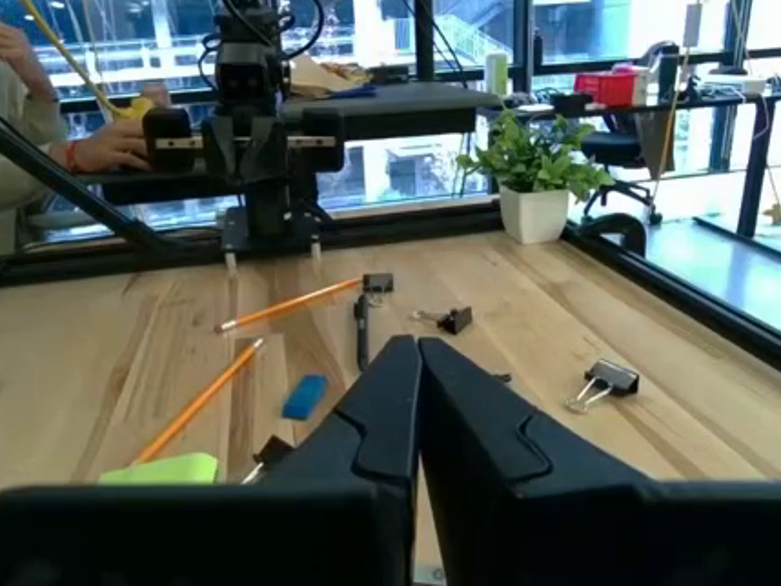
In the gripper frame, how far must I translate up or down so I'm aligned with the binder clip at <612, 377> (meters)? You'd move 0.179 m down.
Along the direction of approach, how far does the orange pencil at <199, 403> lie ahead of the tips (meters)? About 0.283 m along the axis.
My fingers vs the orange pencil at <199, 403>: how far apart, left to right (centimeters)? 13.7 cm left, approximately.
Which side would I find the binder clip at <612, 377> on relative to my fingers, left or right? Right.
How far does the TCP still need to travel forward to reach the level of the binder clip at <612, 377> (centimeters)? That'd be 28.3 cm.
